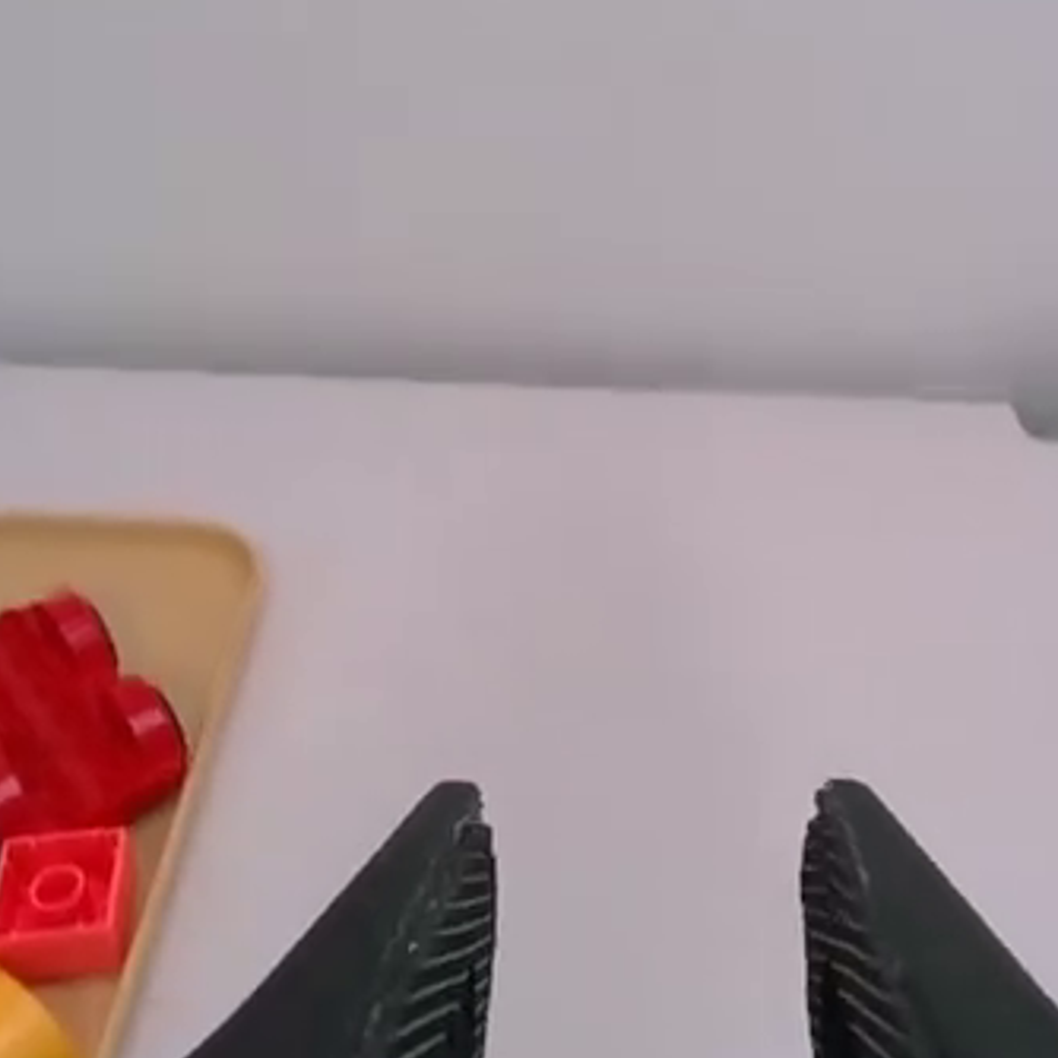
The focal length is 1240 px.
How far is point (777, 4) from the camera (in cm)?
51.5
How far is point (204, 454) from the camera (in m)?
0.522
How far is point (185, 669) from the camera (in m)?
0.421
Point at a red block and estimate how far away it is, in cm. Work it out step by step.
Pixel: (61, 904)
Opposite edges: (57, 834), (57, 980)
Span in pixels = 980 - 834 = 146 px
Real span: about 3.7 cm
Depth = focal length * real span / span in pixels = 1240 * 3.7 / 146 = 31.4 cm
